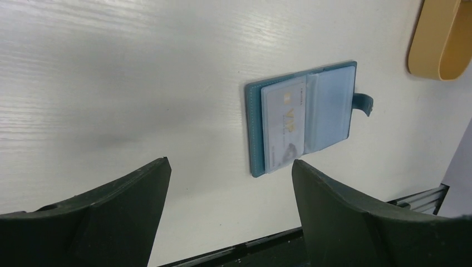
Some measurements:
**Which way should the camera pan to push the card holder at (332, 99) further from the centre of the view, left or right?**
Left.

**Which of left or right would make the claim 'the whitish VIP card at (284, 94) isn't on the gripper's ___' a lie, judging by the camera view?**
Right.

